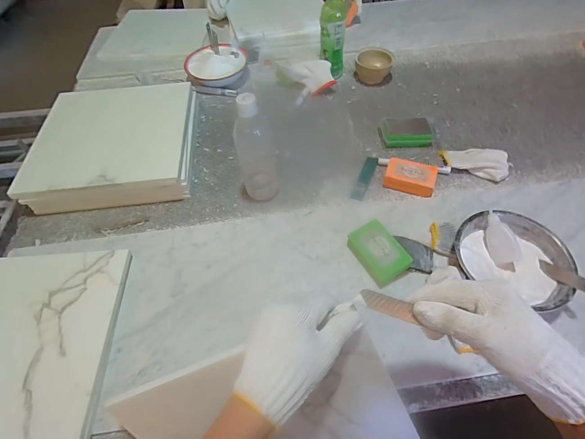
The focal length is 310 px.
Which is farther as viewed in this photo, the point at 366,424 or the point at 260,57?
the point at 260,57

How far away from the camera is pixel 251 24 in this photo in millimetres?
894

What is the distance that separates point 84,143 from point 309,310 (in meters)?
0.58

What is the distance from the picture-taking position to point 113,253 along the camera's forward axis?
51.9 cm

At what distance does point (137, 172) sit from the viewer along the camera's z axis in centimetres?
57.7

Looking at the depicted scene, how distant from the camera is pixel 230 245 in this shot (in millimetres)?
546

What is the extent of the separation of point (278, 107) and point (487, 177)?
0.49 m

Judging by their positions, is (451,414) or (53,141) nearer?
(53,141)

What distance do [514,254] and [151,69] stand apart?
936mm

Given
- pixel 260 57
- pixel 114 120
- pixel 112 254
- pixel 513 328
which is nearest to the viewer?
pixel 513 328

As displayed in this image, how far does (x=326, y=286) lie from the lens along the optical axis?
0.50 meters

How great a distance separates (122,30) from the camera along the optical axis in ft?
3.06

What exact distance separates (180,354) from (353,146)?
52.1 cm

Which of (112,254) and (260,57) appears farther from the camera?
(260,57)

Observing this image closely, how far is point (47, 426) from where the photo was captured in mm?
386

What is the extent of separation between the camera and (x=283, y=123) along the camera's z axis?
2.426 ft

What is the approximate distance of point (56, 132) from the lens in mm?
622

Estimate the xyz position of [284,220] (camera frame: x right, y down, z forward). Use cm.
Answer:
(-1.4, 0.2, 57.0)

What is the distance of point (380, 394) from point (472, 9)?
121.4cm

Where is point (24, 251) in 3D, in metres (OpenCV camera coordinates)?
(-0.471, 0.056, 0.547)

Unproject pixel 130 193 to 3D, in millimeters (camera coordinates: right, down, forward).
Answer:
(-304, -49, 583)

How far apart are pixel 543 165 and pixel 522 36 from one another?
1.836ft

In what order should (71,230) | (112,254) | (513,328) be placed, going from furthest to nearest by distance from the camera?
(71,230), (112,254), (513,328)
